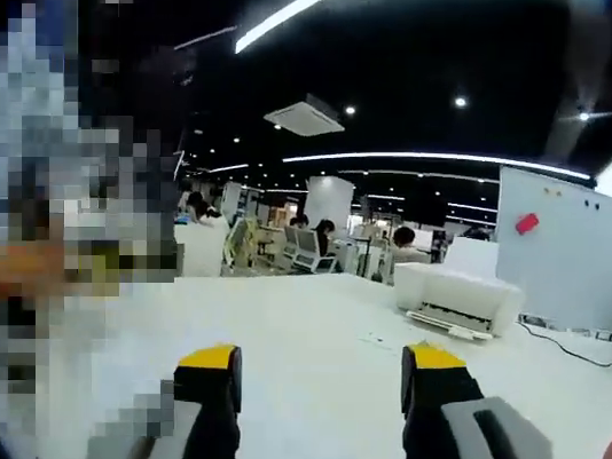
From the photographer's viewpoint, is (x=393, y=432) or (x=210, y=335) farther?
(x=210, y=335)

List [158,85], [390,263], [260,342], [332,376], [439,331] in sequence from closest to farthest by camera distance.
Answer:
[332,376] → [260,342] → [439,331] → [158,85] → [390,263]

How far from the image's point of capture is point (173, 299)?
0.480 m

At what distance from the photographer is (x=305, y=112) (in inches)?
122.59

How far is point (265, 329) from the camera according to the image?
0.443 meters

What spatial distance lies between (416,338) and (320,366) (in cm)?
28.2

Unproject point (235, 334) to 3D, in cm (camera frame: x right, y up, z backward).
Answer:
(-13.0, -18.9, -39.4)

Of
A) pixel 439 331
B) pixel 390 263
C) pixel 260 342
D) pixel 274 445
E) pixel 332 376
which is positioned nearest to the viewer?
pixel 274 445

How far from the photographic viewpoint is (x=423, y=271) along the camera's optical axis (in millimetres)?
642

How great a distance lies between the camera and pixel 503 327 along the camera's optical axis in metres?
0.471

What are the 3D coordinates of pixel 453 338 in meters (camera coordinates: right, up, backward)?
(0.372, -0.275, -0.485)

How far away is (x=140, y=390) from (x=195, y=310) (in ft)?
0.899

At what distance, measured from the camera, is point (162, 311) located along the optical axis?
1.317 feet

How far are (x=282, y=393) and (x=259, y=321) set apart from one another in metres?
0.232

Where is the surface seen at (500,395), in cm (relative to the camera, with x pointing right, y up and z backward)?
(31.5, -27.0, -22.3)

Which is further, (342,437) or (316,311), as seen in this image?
(316,311)

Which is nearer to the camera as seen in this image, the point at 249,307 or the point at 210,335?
the point at 210,335

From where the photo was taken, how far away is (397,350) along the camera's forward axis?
41.2 cm

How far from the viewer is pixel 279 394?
0.252 meters

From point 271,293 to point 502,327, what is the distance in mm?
700

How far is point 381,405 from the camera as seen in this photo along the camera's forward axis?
243 mm

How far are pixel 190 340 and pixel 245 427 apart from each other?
0.198 metres

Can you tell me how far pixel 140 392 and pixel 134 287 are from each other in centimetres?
37.2
